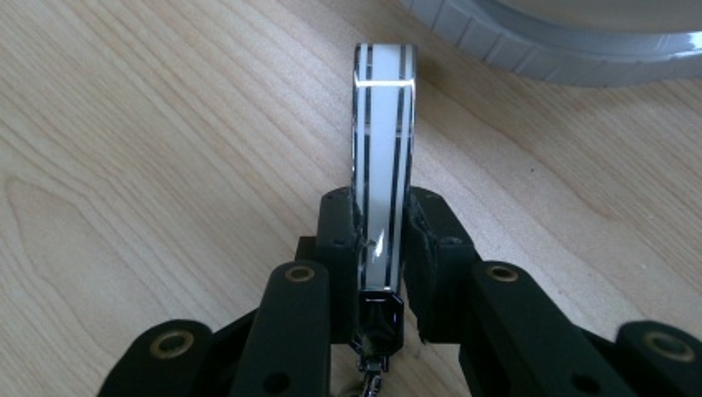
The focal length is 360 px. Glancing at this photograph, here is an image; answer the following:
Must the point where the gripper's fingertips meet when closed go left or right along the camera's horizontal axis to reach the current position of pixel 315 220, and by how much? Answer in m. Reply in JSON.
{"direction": "left", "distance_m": 0.020}

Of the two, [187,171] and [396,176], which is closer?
[396,176]

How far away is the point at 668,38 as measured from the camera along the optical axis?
105 mm

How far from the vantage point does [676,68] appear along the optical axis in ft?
0.366

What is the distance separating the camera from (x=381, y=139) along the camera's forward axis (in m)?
0.085

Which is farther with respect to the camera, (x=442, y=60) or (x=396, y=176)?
(x=442, y=60)

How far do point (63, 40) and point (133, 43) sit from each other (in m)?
0.024

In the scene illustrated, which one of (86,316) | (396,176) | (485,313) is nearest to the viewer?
(485,313)

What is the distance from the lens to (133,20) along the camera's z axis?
12.4 centimetres

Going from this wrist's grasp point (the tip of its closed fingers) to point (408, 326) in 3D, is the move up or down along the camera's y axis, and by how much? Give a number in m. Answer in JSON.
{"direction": "down", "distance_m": 0.026}

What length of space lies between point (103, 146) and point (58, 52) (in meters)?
0.038

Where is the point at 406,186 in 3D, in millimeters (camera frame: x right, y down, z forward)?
(14, -3, 88)

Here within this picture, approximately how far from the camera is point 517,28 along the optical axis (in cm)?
10.4

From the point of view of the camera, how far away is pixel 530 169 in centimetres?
11.6

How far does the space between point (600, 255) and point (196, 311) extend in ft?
0.417

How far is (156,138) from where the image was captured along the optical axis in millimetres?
119

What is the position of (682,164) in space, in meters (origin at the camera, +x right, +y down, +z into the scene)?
(0.107, -0.011, 0.115)

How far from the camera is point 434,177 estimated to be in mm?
116

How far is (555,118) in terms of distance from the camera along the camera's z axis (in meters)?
0.118

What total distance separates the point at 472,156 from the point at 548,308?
0.065 m

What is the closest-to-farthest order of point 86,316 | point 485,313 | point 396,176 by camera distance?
point 485,313, point 396,176, point 86,316

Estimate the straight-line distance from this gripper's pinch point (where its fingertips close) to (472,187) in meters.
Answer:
0.032

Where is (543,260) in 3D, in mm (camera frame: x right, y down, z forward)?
(60, 20, 112)

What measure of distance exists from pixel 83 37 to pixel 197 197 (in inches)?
2.79

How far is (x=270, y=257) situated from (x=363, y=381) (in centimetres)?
4.6

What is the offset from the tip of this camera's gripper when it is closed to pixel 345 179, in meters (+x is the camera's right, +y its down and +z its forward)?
(-0.010, -0.013, 0.004)

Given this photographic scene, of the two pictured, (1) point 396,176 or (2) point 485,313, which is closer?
(2) point 485,313
